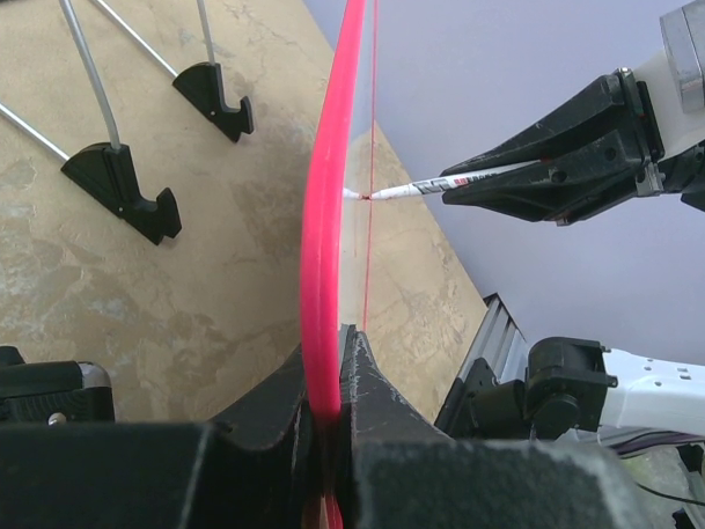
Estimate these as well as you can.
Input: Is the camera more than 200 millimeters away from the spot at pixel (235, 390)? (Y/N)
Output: Y
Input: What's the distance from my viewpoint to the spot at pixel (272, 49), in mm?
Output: Its depth is about 556 millimeters.
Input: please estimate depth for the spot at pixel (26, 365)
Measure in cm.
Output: About 16.6 centimeters from the camera.
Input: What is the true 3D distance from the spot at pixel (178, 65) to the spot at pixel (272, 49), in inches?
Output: Close to 7.3 inches.
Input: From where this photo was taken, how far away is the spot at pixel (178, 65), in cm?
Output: It's about 40.3 centimeters away.
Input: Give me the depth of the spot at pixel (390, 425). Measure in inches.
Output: The depth is 2.9 inches.
